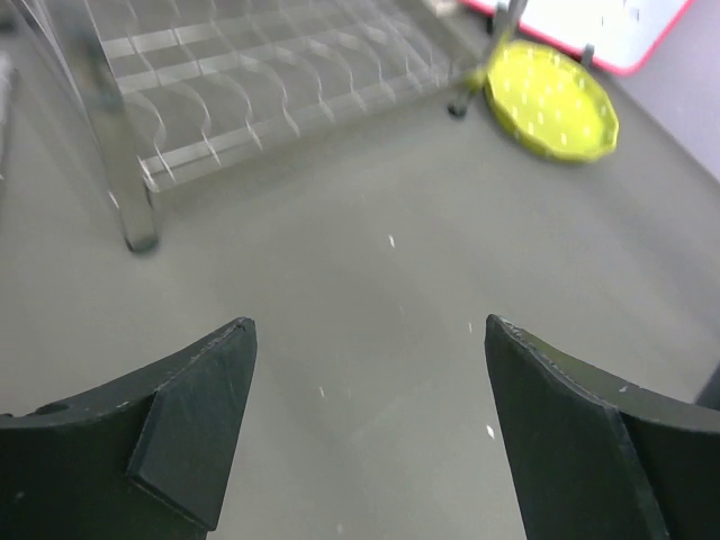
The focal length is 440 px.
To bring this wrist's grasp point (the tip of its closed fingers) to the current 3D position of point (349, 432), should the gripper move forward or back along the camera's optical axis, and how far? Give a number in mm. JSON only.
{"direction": "forward", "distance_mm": 176}

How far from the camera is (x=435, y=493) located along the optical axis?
0.324 meters

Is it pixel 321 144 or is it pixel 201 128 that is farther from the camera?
pixel 321 144

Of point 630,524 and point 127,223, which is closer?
point 630,524

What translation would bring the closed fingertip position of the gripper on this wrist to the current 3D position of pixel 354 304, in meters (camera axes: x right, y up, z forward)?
(-0.010, -0.009, 0.225)

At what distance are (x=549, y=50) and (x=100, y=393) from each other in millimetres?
700

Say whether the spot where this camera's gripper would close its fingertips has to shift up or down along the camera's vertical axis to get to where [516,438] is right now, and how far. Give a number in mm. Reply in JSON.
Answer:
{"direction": "down", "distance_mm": 25}

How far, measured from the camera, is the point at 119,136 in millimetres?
243

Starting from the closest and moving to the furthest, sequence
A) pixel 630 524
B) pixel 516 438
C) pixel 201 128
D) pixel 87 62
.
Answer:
pixel 630 524 → pixel 516 438 → pixel 87 62 → pixel 201 128

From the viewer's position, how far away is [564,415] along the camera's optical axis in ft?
0.284

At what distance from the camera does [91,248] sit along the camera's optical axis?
33.1 cm

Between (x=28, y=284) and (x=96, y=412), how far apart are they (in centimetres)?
30.6

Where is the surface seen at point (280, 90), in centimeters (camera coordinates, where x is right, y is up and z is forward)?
(-8.6, 18.1, 44.0)

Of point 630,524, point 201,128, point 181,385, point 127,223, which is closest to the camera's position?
point 630,524

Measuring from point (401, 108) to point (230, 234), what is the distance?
25.6 centimetres

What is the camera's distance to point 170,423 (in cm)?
8.7

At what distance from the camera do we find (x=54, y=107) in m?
0.376

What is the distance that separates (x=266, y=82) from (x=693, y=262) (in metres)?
0.541

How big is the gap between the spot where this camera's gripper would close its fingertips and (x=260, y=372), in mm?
202

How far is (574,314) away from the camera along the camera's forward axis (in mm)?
439

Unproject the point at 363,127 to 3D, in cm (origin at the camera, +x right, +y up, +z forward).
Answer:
(-0.2, 15.4, 47.2)

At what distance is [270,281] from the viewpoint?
36.1 cm

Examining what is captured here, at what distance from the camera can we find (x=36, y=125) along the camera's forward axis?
1.192 feet

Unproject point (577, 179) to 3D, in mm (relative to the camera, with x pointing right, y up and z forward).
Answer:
(261, 112, 537)

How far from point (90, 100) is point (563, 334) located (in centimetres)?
41.6

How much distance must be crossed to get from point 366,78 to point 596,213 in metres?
0.312
